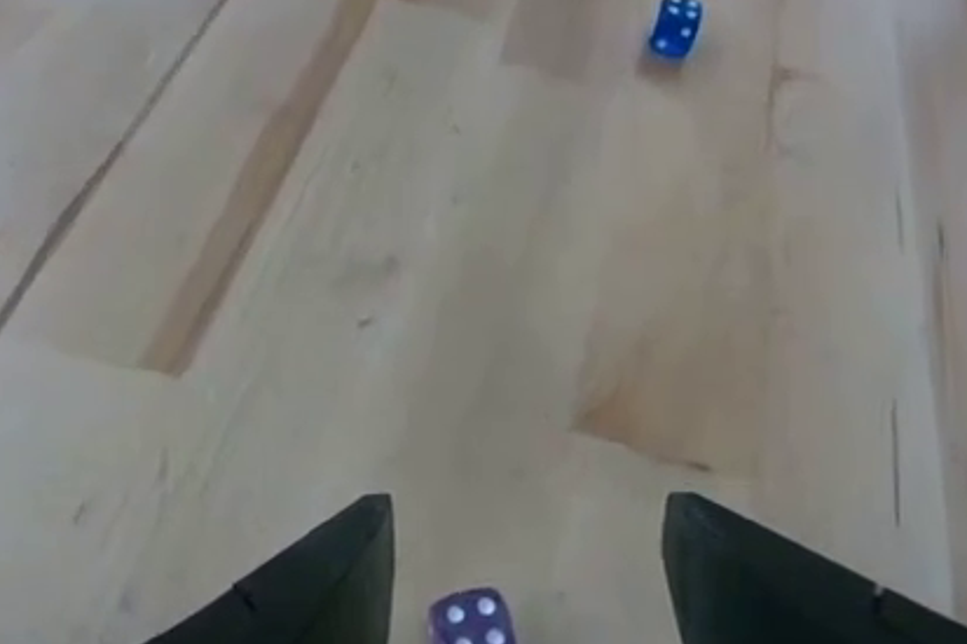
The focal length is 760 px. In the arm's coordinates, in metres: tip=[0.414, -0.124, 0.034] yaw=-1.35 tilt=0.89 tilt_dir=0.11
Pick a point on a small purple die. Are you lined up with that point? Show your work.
Small purple die: pixel (471, 628)
Where the gripper would land if lowered straight down: (491, 594)
Offset right in the picture ≈ -0.003 m
Offset up in the picture ≈ -0.005 m
Picture right, in the arm's axes = (cos(yaw), sin(yaw)) = (cos(-1.35), sin(-1.35)) = (0.219, -0.976)
Picture up, in the arm's axes = (-sin(yaw), cos(yaw)) = (0.976, 0.219)
Move = offset right × picture right + offset up × picture up = -0.003 × (0.219, -0.976) + (-0.005) × (0.976, 0.219) = (-0.006, 0.002) m
New position = tip + move = (0.414, -0.124) + (-0.006, 0.002) = (0.408, -0.122) m
Distance to move = √((-0.006)² + 0.002²) = 0.006 m
Lined up (within 0.02 m)? 0.006 < 0.02, so yes
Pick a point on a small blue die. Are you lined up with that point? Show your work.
Small blue die: pixel (680, 15)
Where the gripper would land if lowered straight down: (491, 594)
Offset right in the picture ≈ 0.063 m
Offset up in the picture ≈ 0.187 m
Picture right, in the arm's axes = (cos(yaw), sin(yaw)) = (cos(-1.35), sin(-1.35)) = (0.219, -0.976)
Picture up, in the arm's axes = (-sin(yaw), cos(yaw)) = (0.976, 0.219)
Move = offset right × picture right + offset up × picture up = 0.063 × (0.219, -0.976) + 0.187 × (0.976, 0.219) = (0.196, -0.021) m
New position = tip + move = (0.414, -0.124) + (0.196, -0.021) = (0.610, -0.145) m
Distance to move = √(0.196² + (-0.021)²) = 0.197 m
Lined up (within 0.02 m)? 0.197 ≥ 0.02, so no
